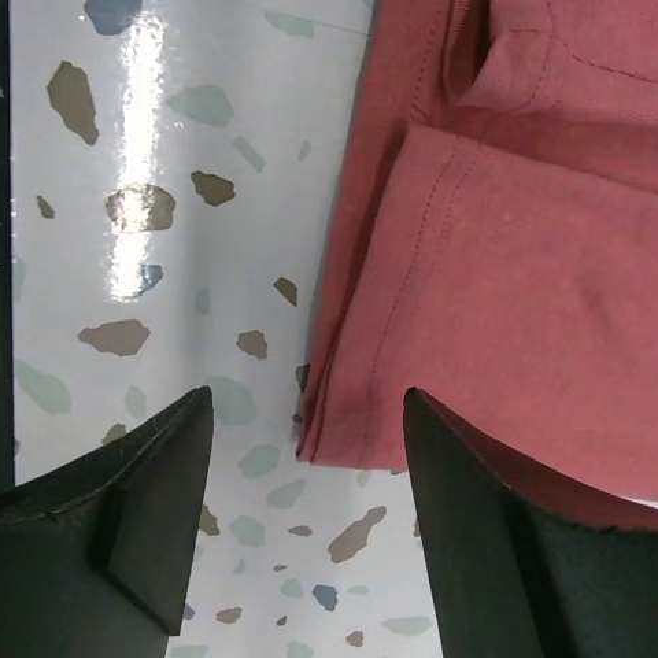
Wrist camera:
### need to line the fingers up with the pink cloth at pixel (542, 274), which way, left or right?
Right

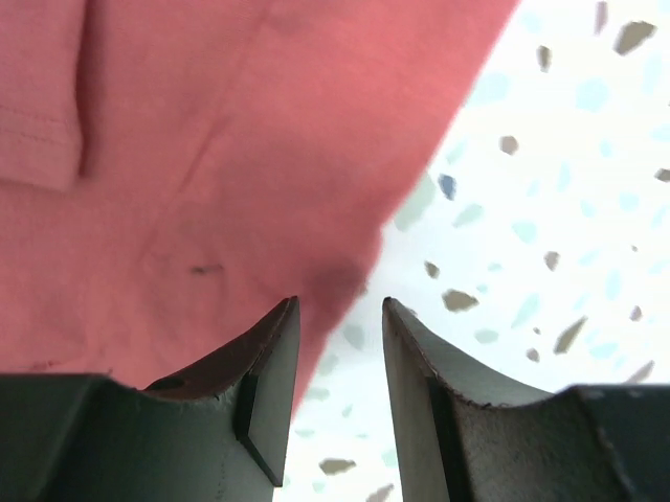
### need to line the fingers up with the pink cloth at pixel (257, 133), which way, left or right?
Left

